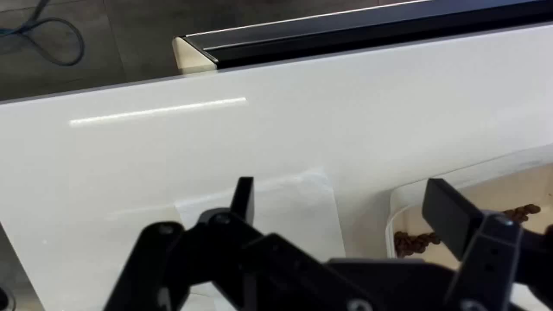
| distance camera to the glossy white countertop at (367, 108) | 33 cm |
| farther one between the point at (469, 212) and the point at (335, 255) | The point at (335, 255) |
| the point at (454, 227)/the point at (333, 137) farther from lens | The point at (333, 137) |
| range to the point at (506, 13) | 32 cm |
